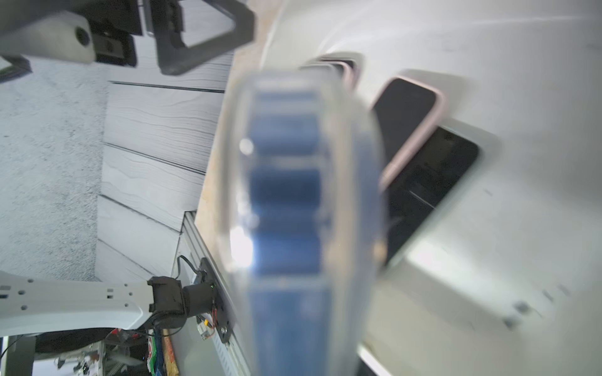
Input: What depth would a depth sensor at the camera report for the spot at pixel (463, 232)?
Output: Maybe 7.0 inches.
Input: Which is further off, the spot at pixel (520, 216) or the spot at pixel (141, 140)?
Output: The spot at pixel (141, 140), I'd say.
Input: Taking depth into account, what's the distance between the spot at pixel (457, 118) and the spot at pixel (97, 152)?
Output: ~26.7 inches
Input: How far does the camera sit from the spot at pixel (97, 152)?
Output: Looks like 19.3 inches.
